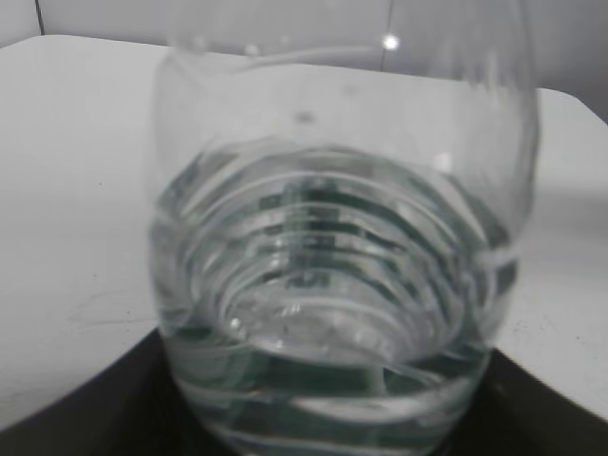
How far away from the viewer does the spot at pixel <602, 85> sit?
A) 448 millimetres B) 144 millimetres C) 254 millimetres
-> A)
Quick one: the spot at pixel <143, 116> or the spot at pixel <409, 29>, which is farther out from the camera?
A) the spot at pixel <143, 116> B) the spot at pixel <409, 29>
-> B)
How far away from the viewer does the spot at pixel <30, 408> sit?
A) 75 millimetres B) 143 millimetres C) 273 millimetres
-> B)
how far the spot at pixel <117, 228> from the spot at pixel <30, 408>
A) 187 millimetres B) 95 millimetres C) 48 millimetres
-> B)
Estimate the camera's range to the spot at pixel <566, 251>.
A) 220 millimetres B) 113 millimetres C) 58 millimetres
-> A)
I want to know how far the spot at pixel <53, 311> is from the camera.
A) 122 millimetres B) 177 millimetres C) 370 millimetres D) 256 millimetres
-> B)
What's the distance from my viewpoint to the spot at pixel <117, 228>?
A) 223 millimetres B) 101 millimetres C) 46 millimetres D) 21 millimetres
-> A)
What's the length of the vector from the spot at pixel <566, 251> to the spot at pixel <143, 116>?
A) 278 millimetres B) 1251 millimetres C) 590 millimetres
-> A)
